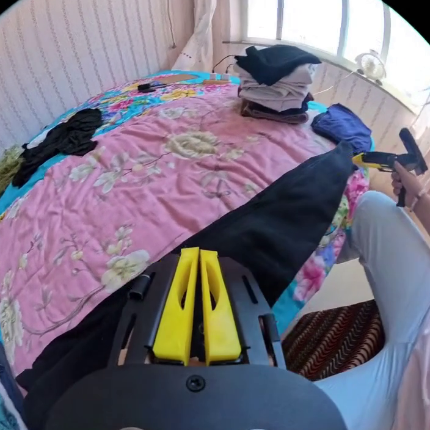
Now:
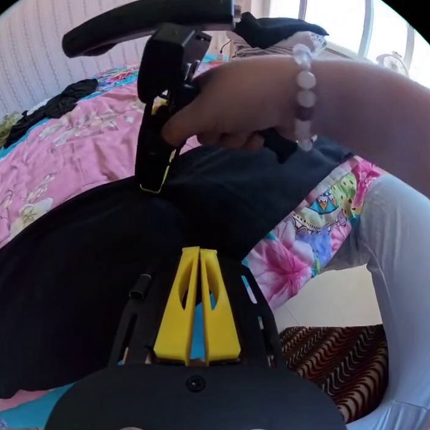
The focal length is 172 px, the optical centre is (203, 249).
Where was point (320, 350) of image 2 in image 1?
[334, 327]
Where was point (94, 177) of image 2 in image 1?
[179, 230]
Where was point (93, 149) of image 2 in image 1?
[157, 200]
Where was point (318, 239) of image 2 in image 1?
[326, 251]
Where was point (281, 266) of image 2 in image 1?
[310, 274]
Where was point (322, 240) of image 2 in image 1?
[328, 251]
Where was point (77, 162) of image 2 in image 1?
[150, 214]
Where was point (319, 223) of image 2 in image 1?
[326, 241]
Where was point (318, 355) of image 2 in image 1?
[332, 332]
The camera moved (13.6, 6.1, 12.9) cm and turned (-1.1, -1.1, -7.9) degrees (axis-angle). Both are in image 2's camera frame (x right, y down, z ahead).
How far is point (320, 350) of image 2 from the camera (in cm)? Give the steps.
Same point in image 1: (334, 327)
Lens distortion: too large to triangulate
Estimated depth ≈ 33.8 cm
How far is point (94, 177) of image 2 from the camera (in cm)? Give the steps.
Same point in image 1: (179, 230)
Lens distortion: too large to triangulate
Estimated depth ≈ 22.9 cm
